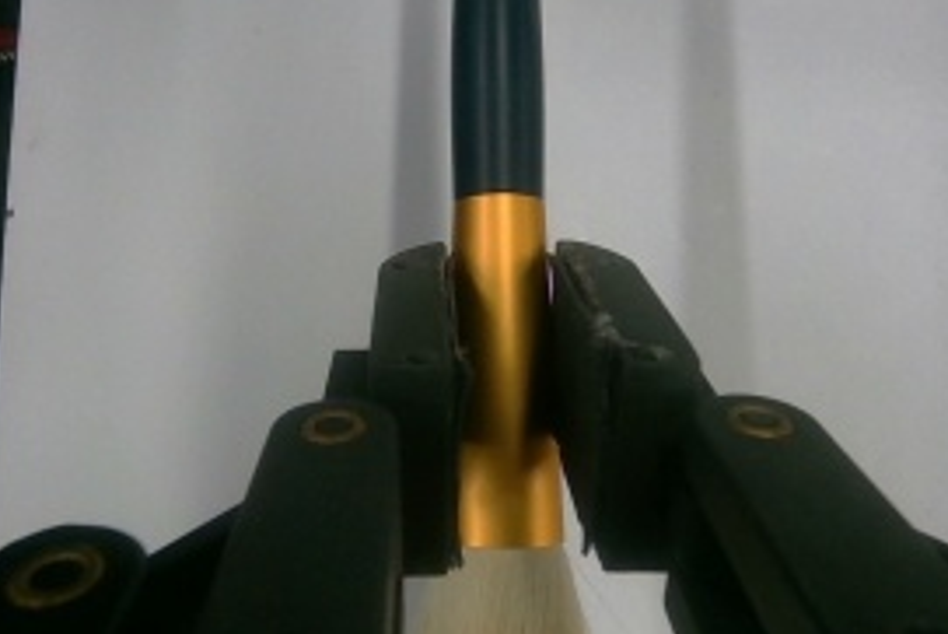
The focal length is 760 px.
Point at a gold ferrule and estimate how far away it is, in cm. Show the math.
Position in the image: (505, 450)
Endpoints: (505, 194), (511, 544)
Size in pixels = √((511 - 505)² + (544 - 194)²) = 350 px
True size ≈ 4.6 cm
Distance = focal length · true size / size in pixels = 760 · 4.6 / 350 = 10.0 cm
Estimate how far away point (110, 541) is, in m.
0.06
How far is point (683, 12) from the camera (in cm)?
18.7
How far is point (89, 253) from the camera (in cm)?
19.6
